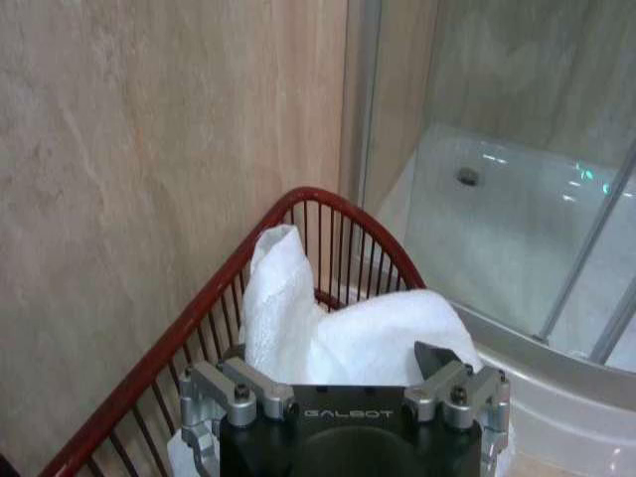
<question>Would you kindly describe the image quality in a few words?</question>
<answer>Slightly soft, with muted indoor lighting.</answer>
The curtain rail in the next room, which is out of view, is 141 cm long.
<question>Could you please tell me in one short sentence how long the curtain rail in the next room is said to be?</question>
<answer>The curtain rail is said to be 141 cm long.</answer>
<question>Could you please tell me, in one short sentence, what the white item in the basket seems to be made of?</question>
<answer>It seems to be made of soft terry cloth.</answer>
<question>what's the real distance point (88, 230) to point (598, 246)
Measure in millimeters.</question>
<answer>About 588 millimetres.</answer>
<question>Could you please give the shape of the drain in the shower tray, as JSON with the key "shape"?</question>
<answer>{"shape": "round"}</answer>
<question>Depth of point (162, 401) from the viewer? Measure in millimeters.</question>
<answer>The camera is 288 millimetres from point (162, 401).</answer>
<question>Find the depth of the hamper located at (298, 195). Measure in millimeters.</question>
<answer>Its depth is about 413 millimetres.</answer>
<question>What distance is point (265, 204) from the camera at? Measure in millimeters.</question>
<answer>395 millimetres, roughly.</answer>
